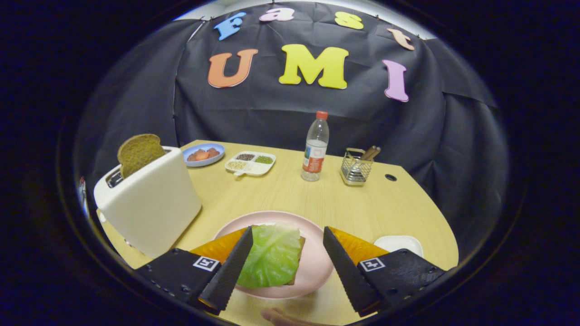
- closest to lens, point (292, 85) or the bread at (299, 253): bread at (299, 253)
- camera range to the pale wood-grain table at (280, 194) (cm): 37.7
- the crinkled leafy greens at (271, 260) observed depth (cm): 16.3
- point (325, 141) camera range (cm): 39.8
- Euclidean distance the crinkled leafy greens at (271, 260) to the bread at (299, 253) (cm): 4.6
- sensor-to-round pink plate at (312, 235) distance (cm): 24.0
